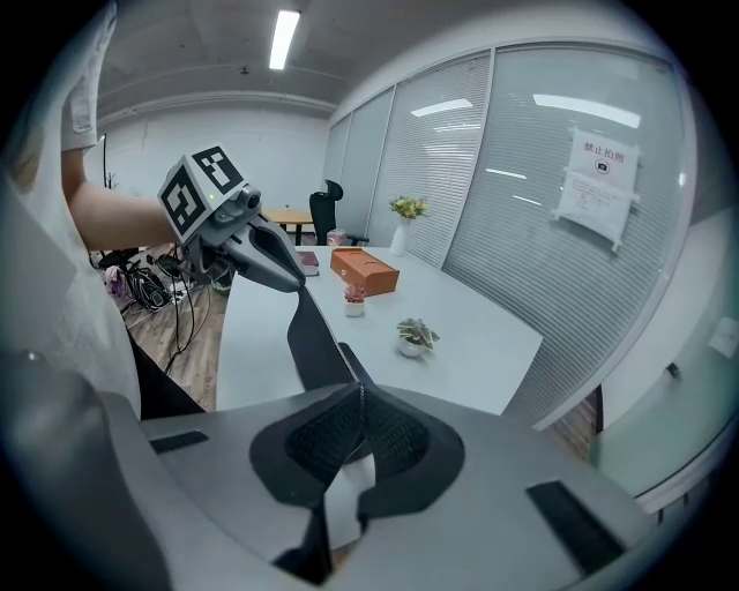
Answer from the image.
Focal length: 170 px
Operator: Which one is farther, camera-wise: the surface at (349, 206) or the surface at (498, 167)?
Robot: The surface at (349, 206).
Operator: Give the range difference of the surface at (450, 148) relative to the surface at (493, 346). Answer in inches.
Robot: I'd say 17.7 inches.
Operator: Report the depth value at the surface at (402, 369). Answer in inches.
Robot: Estimated at 13.0 inches.
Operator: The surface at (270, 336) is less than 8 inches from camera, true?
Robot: No
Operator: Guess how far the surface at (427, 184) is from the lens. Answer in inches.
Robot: Looks like 43.5 inches.
